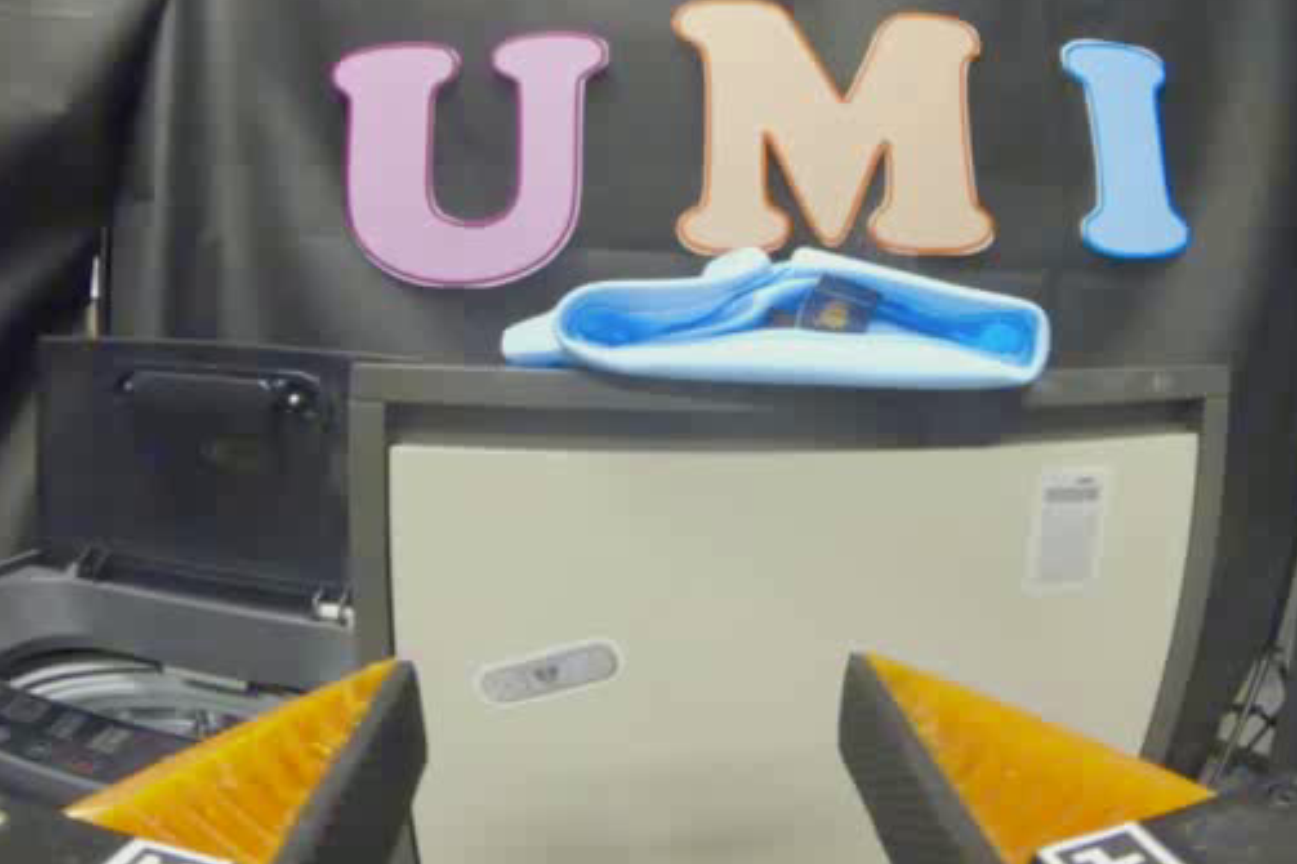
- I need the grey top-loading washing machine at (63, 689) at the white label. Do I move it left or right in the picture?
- Right.
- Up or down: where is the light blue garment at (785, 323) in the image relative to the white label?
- Up.
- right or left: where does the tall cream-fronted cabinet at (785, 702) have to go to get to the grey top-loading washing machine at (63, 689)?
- Left.
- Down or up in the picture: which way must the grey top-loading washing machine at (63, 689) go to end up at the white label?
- Up.
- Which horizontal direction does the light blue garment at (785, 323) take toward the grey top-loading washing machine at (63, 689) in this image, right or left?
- Left.
